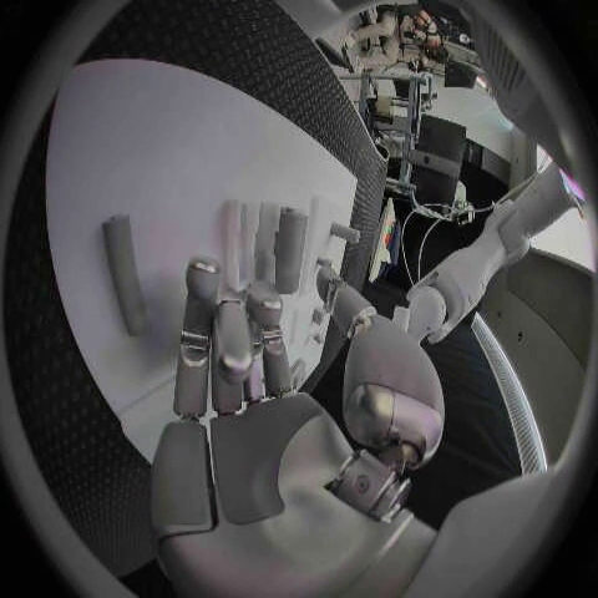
* **3D dist the spot at pixel x=323, y=136 to the spot at pixel x=343, y=273 (m):** 0.256
* **the spot at pixel x=192, y=217 to the spot at pixel x=151, y=338 dist (m):** 0.071
* **camera range to the spot at pixel x=262, y=241 (m):** 0.145
